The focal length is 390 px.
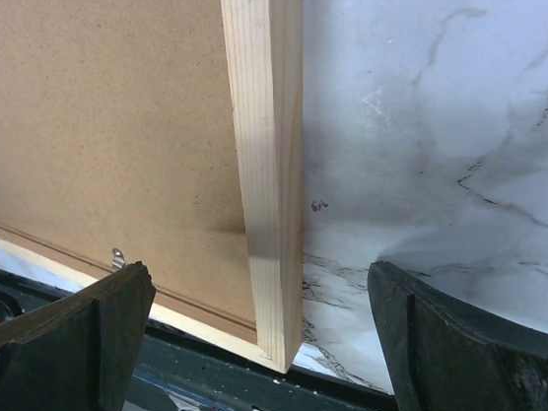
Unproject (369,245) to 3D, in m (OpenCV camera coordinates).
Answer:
(0.036, 0.015, 0.146)

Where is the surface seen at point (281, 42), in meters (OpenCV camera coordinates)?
(0.002, -0.045, 0.108)

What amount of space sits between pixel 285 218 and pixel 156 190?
2.77 inches

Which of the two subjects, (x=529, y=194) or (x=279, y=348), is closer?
(x=529, y=194)

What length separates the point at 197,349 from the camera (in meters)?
0.27

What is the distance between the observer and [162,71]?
0.14 metres

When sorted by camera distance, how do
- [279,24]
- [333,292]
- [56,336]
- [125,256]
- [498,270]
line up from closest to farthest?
[56,336] < [279,24] < [498,270] < [333,292] < [125,256]

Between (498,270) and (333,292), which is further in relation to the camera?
(333,292)

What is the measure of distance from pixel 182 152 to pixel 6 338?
3.83 inches

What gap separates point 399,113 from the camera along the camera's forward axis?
11.6 centimetres

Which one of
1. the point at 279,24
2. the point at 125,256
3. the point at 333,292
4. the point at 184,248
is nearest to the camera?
the point at 279,24

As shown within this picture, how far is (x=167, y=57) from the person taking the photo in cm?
14.1

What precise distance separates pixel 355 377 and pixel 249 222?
0.354 feet

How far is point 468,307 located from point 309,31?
0.09m

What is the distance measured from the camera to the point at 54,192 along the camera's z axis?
221mm

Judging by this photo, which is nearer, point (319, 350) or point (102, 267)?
point (319, 350)

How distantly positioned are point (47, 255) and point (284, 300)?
0.18 metres

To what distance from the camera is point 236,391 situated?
0.878ft

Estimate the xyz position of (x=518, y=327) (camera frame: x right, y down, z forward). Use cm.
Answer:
(5.3, 2.6, 8.1)

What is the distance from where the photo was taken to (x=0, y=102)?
206 millimetres

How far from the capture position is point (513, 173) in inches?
4.32

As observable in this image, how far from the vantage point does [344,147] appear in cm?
13.0

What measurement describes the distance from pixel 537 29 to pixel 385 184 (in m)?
0.06
